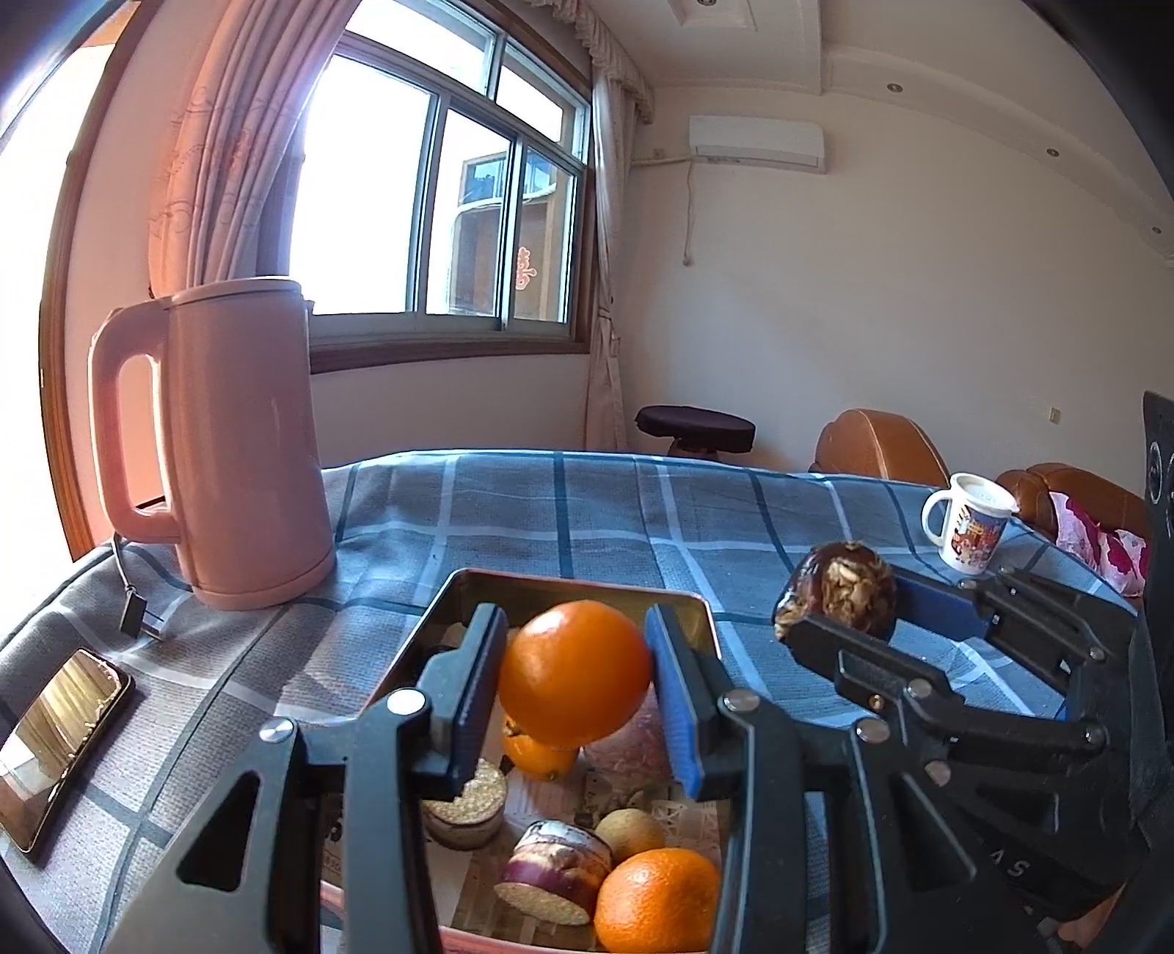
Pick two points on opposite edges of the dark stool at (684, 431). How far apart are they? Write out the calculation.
True size ≈ 57.7 cm
Opposite edges: (636, 426), (754, 439)
Size in the image = √((754 − 636)² + (439 − 426)²) = 119 px
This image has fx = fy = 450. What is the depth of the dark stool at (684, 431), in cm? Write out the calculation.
Depth = focal length × true size ÷ size in the image = 450 × 57.7 ÷ 119 = 218.2 cm
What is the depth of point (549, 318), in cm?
219.6
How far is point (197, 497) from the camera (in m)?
0.229
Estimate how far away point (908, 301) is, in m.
1.774
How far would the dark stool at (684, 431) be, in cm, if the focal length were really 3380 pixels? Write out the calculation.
Depth = focal length × true size ÷ size in the image = 3380 × 57.7 ÷ 119 = 1638.9 cm
